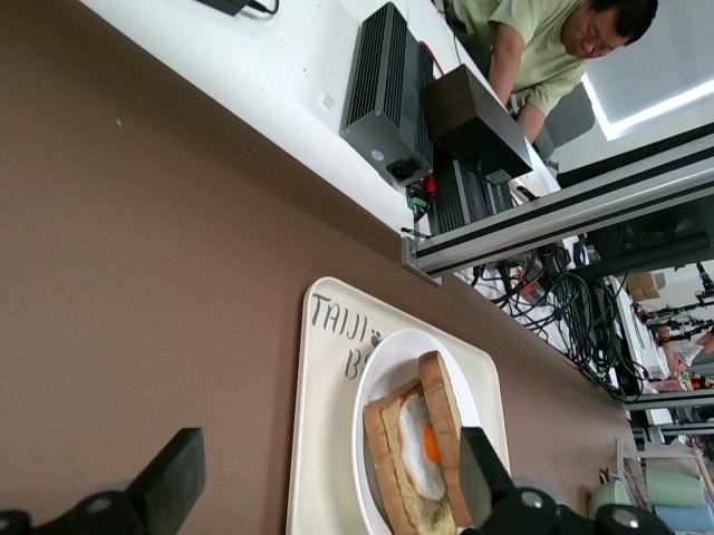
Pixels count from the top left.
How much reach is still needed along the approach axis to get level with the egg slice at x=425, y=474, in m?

0.202m.

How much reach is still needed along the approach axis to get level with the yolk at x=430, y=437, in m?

0.218m.

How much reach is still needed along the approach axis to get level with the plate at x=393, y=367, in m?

0.257m.

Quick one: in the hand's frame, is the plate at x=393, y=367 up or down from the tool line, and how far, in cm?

5.4cm down.

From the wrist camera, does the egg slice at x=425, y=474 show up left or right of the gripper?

Right.

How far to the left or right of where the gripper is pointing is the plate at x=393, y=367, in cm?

4.2cm to the right.

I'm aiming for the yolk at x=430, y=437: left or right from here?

Right.

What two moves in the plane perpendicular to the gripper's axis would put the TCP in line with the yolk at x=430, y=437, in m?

0.073m to the right, 0.107m down.

